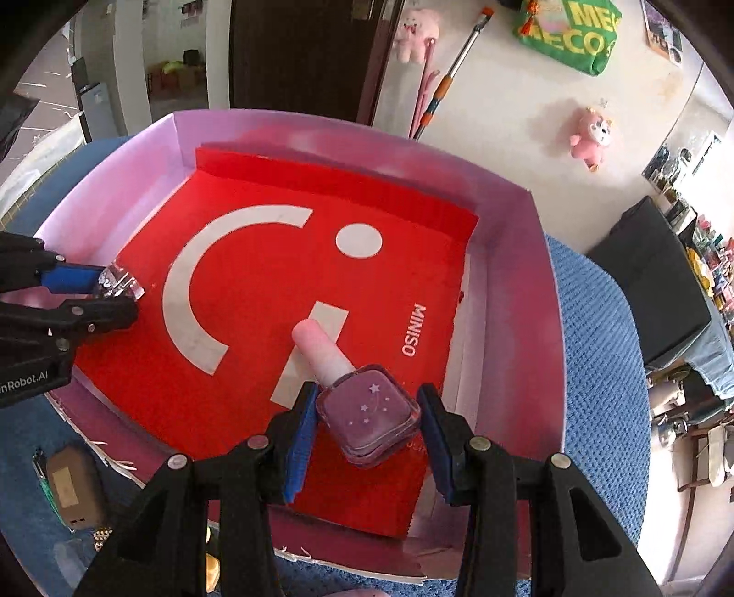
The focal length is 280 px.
From the surface at (298,180) to the surface at (549,342) it is 20.4 centimetres.
Taking depth into account, the surface at (362,430) and the surface at (381,467) are 4.4 centimetres apart.
As the crow flies, the surface at (589,238) to the surface at (234,470) is 151.8 centimetres.
The nearer to the camera, of the surface at (381,467) and the surface at (298,180), is the surface at (381,467).
Seen from the camera, the surface at (549,342) lies at a depth of 10.6 centimetres.
